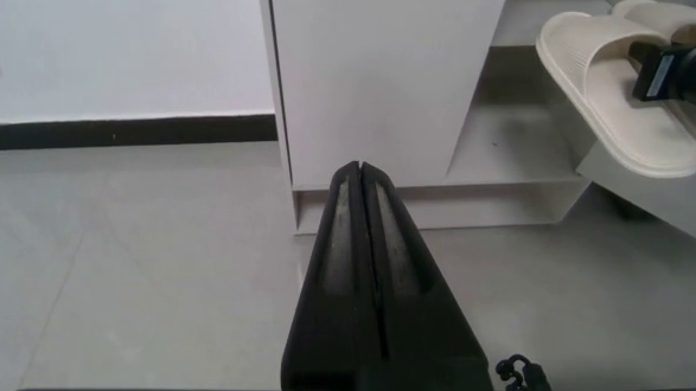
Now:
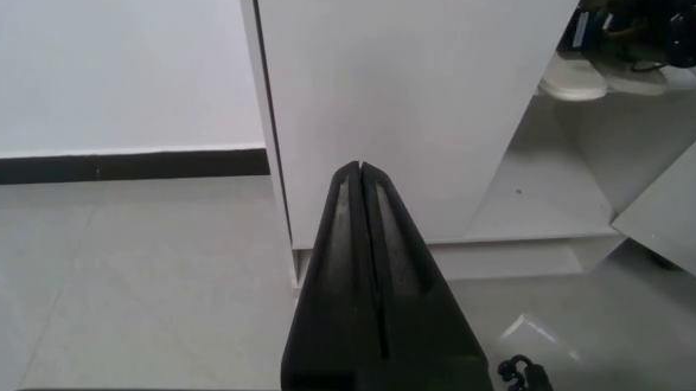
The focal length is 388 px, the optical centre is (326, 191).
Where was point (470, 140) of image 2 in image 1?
[444, 81]
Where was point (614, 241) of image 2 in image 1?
[580, 185]
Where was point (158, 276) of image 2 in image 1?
[171, 226]
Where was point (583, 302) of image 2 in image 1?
[554, 247]
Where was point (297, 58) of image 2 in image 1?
[301, 2]
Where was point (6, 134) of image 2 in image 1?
[32, 100]
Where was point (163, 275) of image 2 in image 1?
[176, 225]
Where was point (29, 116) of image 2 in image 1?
[54, 82]
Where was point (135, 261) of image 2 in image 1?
[150, 214]
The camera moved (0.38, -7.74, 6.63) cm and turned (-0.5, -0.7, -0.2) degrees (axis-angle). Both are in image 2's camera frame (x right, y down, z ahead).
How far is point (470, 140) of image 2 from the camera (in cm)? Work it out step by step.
Match in image 1: (444, 81)
Lens distortion: small
Without the rotation = (444, 81) rotated by (0.5, 0.7, 0.2) degrees = (450, 77)
Shift in y = 77 - 140 = -63 px
Pixels from centre = 77 - 191 = -114 px
Depth = (focal length * move down - pixels from centre * move ahead) / shift = (388 * (-7.74) - (-114) * 6.63) / (-63) = (-3003.12 - (-755.82)) / (-63) = -2247.3 / (-63) = 35.7 cm
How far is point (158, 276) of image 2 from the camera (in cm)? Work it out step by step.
Match in image 1: (171, 226)
Lens distortion: small
Without the rotation = (171, 226) rotated by (0.5, 0.7, 0.2) degrees = (176, 222)
Shift in y = 222 - 276 = -54 px
Pixels from centre = 222 - 191 = 31 px
Depth = (focal length * move down - pixels from centre * move ahead) / shift = (388 * (-7.74) - 31 * 6.63) / (-54) = (-3003.12 - 205.53) / (-54) = -3208.65 / (-54) = 59.4 cm
